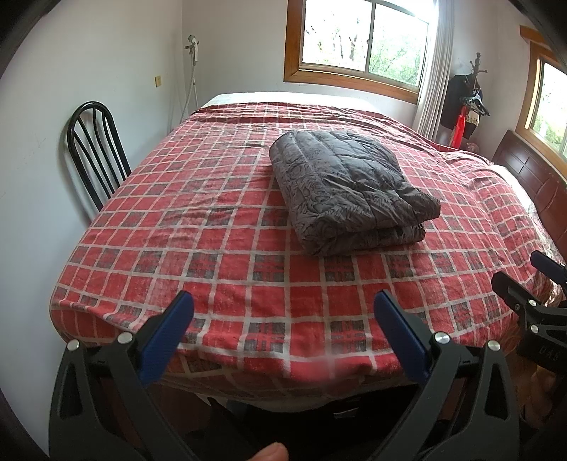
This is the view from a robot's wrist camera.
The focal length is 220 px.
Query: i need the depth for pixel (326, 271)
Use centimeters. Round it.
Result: I'd say 30 cm.
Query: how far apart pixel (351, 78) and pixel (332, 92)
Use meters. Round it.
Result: About 0.25 m, straight-line.
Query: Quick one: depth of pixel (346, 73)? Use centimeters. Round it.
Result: The camera is 174 cm from pixel (346, 73).
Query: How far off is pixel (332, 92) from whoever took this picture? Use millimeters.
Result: 1837 mm.
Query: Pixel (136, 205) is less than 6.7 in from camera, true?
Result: no
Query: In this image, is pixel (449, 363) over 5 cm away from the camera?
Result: yes
